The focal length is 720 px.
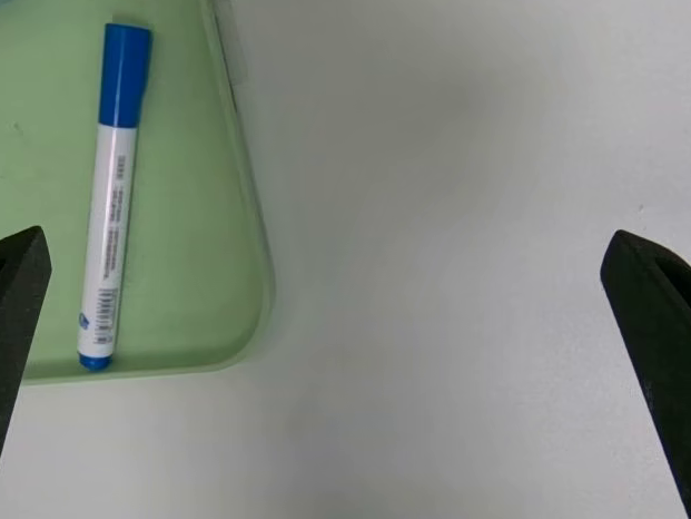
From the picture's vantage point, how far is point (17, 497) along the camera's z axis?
1.168 ft

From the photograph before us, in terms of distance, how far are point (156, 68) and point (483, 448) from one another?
19.4 cm

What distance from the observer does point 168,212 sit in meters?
0.29

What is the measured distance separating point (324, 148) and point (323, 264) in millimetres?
44

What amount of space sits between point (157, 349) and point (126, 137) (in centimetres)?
9.2

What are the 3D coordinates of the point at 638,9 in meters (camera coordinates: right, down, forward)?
(0.089, -0.077, 0.236)

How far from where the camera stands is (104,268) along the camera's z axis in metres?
0.29

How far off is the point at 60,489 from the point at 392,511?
0.17m

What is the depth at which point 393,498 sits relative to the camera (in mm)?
294

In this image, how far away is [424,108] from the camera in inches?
10.19

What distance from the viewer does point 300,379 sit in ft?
0.96

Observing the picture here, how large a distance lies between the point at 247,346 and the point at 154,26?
5.17 inches

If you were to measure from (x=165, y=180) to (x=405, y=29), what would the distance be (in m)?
0.11

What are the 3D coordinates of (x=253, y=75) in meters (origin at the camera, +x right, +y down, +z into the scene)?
(-0.036, -0.069, 0.273)

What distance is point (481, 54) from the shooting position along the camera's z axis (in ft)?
0.82

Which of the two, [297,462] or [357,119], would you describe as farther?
[297,462]

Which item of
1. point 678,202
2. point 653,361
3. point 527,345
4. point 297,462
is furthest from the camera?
point 297,462

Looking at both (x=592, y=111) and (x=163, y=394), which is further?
(x=163, y=394)

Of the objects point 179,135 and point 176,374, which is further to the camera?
point 176,374

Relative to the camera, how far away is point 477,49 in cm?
25.0

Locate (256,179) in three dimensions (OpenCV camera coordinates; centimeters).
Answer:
(-3.6, -3.1, 28.2)

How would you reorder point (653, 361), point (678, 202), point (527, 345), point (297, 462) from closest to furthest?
point (653, 361) < point (678, 202) < point (527, 345) < point (297, 462)

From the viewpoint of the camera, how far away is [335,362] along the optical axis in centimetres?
28.8
